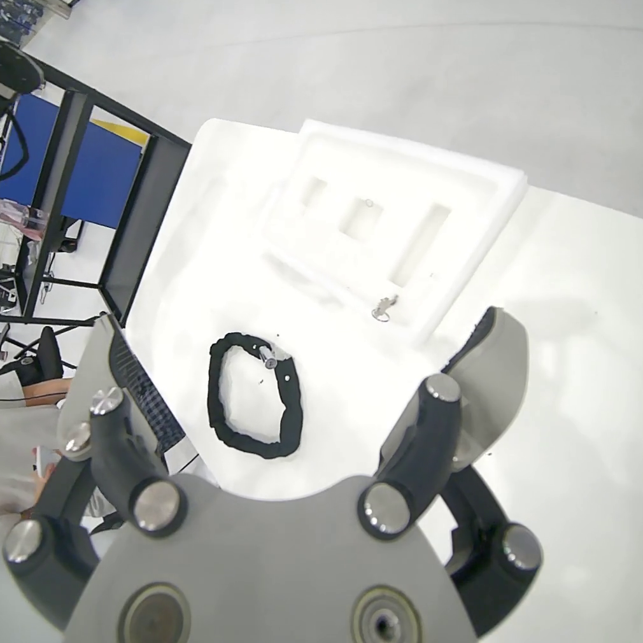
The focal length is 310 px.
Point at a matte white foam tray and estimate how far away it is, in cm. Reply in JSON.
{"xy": [375, 217], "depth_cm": 38.1}
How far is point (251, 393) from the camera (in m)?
0.509
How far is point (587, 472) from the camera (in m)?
0.248
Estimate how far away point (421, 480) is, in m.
0.065
